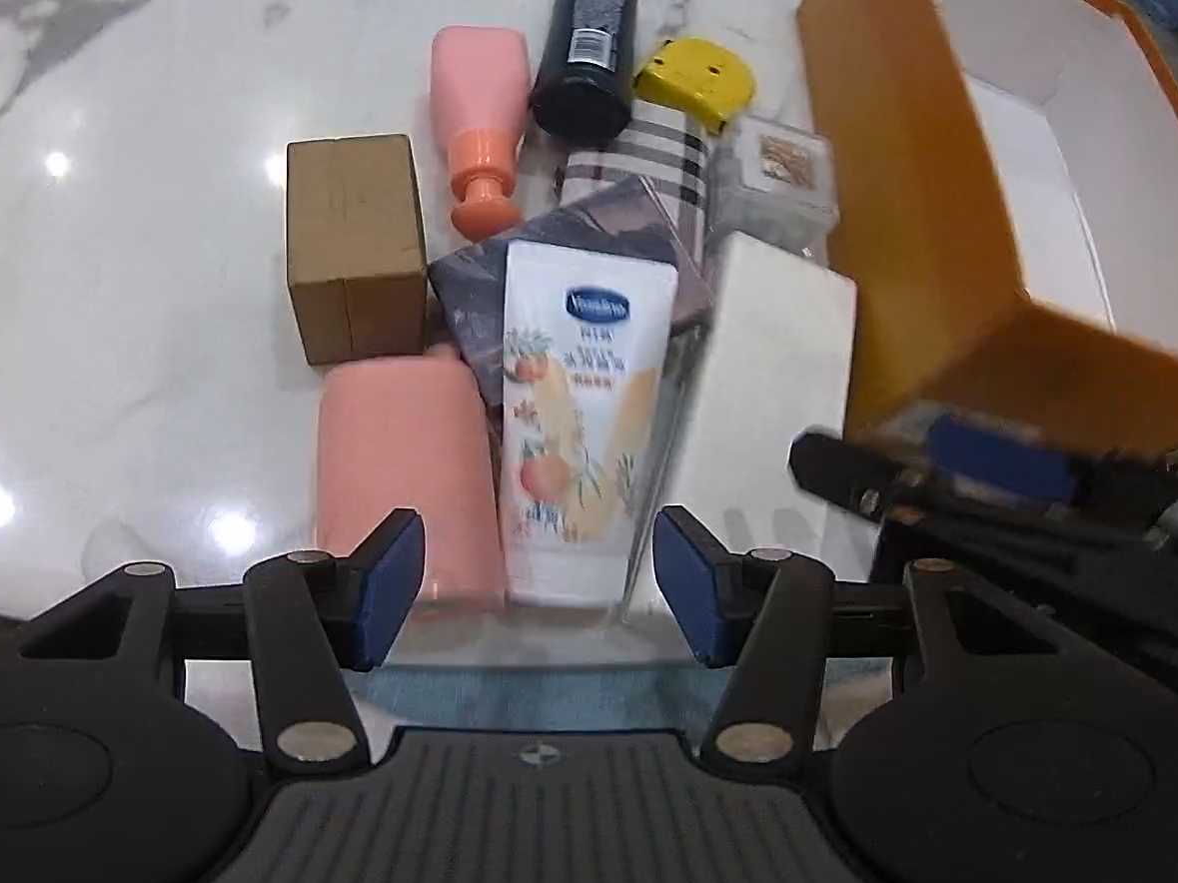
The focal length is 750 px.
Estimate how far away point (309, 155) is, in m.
0.236
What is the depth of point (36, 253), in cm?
26.6
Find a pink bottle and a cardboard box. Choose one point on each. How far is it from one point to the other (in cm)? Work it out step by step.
Pink bottle: pixel (476, 65), depth ≈ 29.2 cm
Cardboard box: pixel (354, 228), depth ≈ 22.6 cm
Offset in the image plane ≈ 8.5 cm
Depth offset = 29.2 - 22.6 = 6.6 cm
Distance = sqrt(offset in the image plane^2 + depth offset^2) = sqrt(8.5^2 + 6.6^2) = 10.8 cm
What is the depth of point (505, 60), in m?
0.296
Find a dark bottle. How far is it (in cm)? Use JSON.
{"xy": [582, 102], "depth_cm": 29.7}
